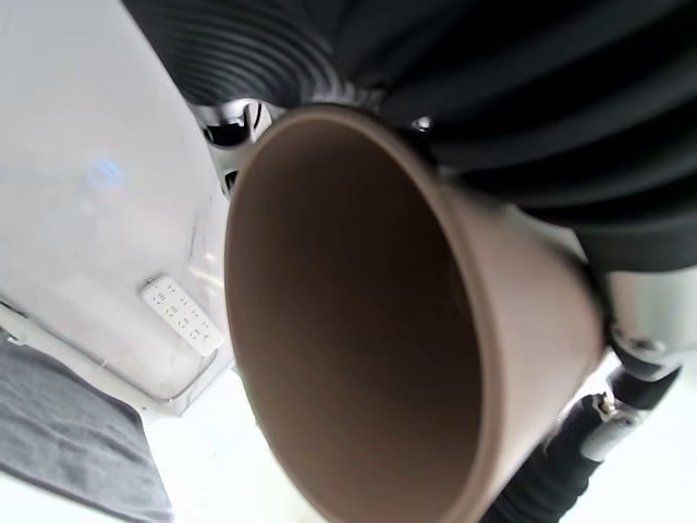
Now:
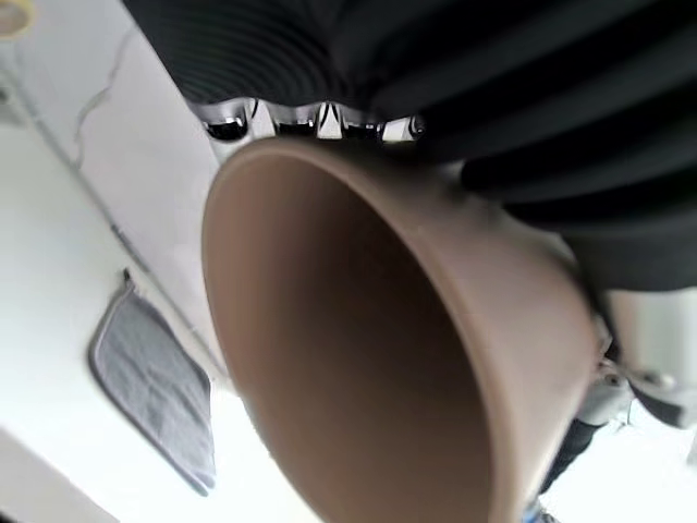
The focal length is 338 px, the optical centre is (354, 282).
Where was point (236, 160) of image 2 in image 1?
moved
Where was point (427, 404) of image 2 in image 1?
[335, 370]
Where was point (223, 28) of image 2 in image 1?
on the gripper
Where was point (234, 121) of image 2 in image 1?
on the gripper
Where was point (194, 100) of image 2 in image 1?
on the gripper
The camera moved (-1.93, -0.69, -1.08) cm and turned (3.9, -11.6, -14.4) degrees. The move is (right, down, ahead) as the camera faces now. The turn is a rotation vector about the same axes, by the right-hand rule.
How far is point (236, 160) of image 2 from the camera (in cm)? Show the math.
Same point in image 1: it moved, so can't triangulate
Estimated depth ≈ 9.3 cm
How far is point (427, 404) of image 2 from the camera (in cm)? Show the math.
Same point in image 1: (335, 370)
Lens distortion: small
Without the rotation = (335, 370) rotated by (-3.9, 11.6, 14.4) degrees = (379, 396)
Disparity in x = 379 - 427 = -48 px
Pixels from centre = 379 - 354 = 25 px
Depth = (focal length × move right - pixels from centre × move ahead) / disparity = (338 × (-1.93) - 25 × (-1.08)) / (-48) = (-652.34 - (-27)) / (-48) = -625.34 / (-48) = 13.0 cm
